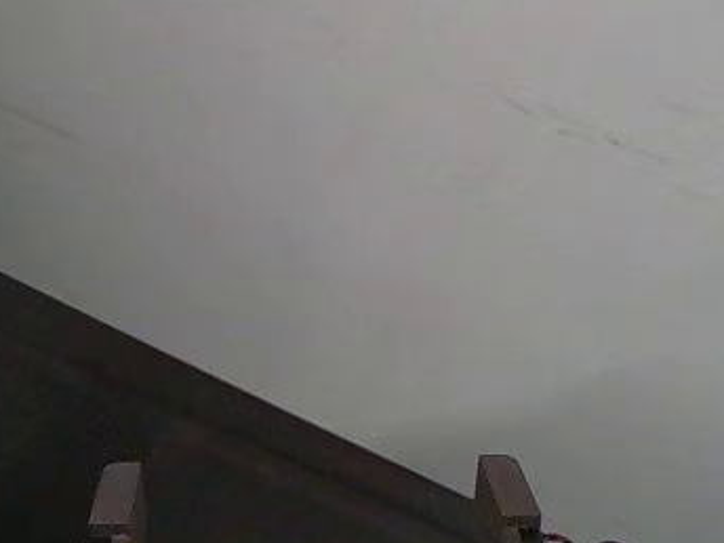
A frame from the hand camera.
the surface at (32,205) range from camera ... 0.715 m
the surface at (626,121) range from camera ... 0.640 m
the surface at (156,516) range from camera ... 0.315 m
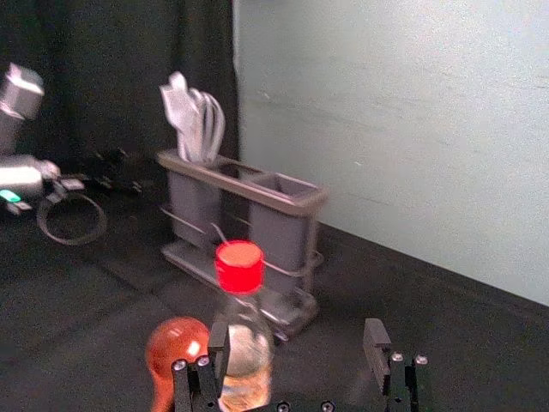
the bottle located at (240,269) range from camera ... 0.210 m
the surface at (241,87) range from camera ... 1.053 m
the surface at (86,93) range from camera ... 0.786 m
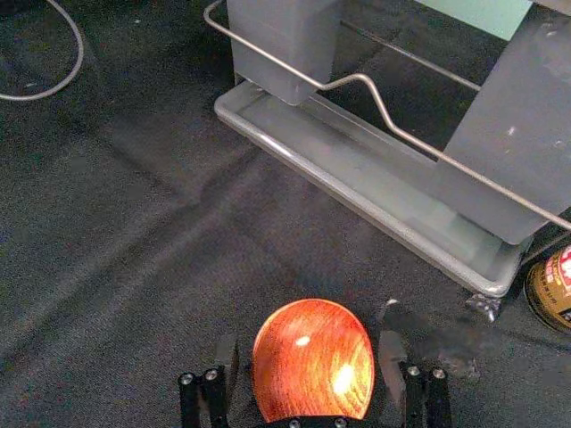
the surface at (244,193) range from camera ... 0.255 m
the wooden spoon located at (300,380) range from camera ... 0.175 m
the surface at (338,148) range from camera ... 0.266 m
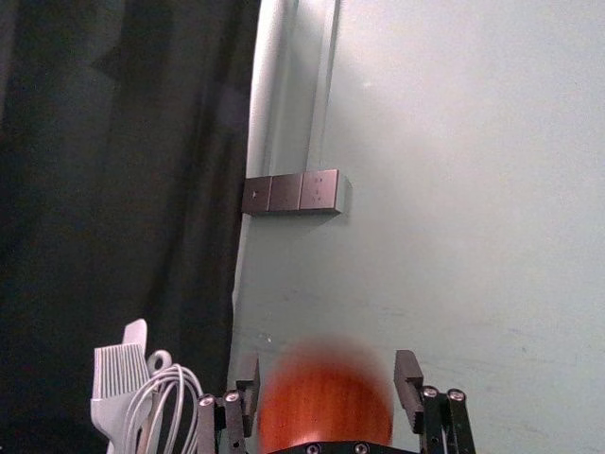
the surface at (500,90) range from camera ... 0.661 m
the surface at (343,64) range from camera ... 0.844 m
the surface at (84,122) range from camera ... 0.682 m
